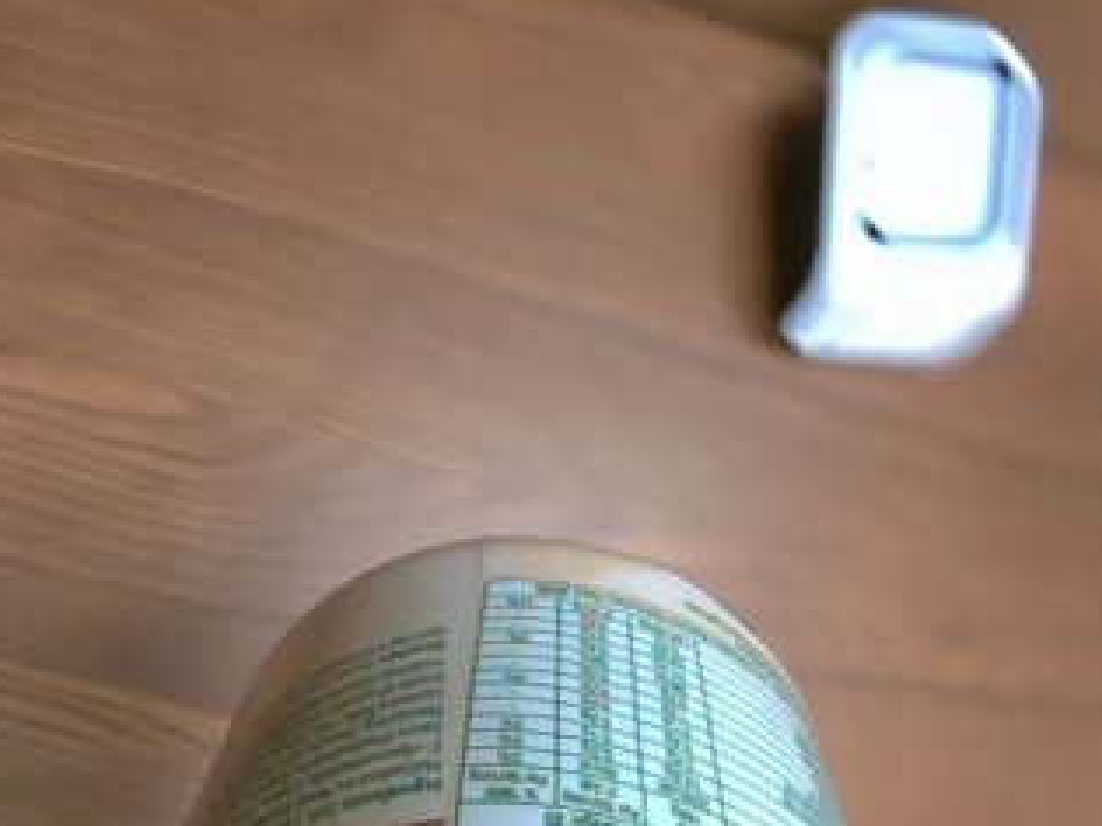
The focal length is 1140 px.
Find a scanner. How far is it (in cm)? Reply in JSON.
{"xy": [918, 180], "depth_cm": 47.5}
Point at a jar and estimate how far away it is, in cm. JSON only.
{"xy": [537, 782], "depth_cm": 7.9}
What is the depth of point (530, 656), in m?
0.092
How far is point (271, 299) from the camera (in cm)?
48.8
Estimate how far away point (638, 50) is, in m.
0.540
